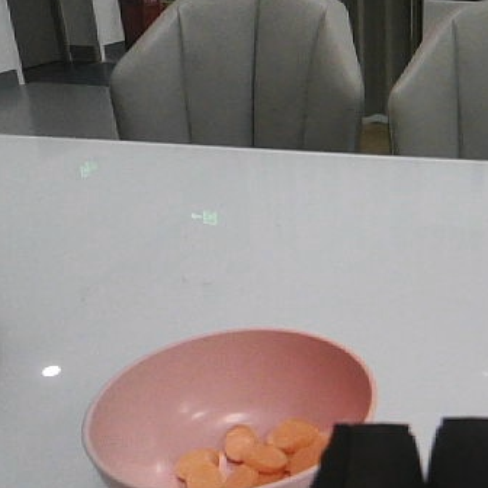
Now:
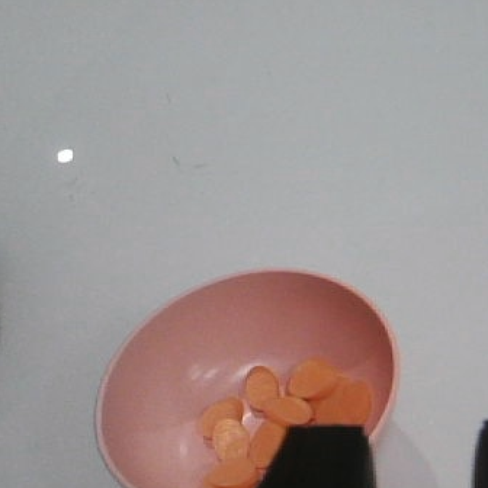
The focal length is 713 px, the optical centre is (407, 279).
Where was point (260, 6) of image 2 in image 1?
[277, 183]
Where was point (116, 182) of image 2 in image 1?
[128, 290]
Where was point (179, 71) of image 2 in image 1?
[199, 220]
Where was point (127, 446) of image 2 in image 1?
[106, 459]
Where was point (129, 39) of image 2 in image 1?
[158, 197]
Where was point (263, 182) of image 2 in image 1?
[263, 297]
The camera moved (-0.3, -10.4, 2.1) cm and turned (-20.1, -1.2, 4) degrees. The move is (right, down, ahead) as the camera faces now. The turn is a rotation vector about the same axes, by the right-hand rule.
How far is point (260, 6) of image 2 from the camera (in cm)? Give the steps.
Same point in image 1: (277, 183)
Lens distortion: small
Corrected for the turn = (277, 183) rotated by (20.1, 1.2, -4) degrees = (262, -85)
Parallax in y = -85 - 6 = -91 px
Pixels from centre = -85 - 279 = -364 px
Depth = (focal length * move down - pixels from centre * move ahead) / parallax = (713 * (-10.4) - (-364) * 2.1) / (-91) = (-7415.2 - (-764.4)) / (-91) = -6650.8 / (-91) = 73.1 cm
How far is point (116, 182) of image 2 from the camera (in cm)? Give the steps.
Same point in image 1: (128, 290)
Lens distortion: small
Corrected for the turn = (128, 290) rotated by (20.1, 1.2, -4) degrees = (123, 52)
Parallax in y = 52 - 182 = -130 px
Pixels from centre = 52 - 279 = -227 px
Depth = (focal length * move down - pixels from centre * move ahead) / parallax = (713 * (-10.4) - (-227) * 2.1) / (-130) = (-7415.2 - (-476.7)) / (-130) = -6938.5 / (-130) = 53.4 cm
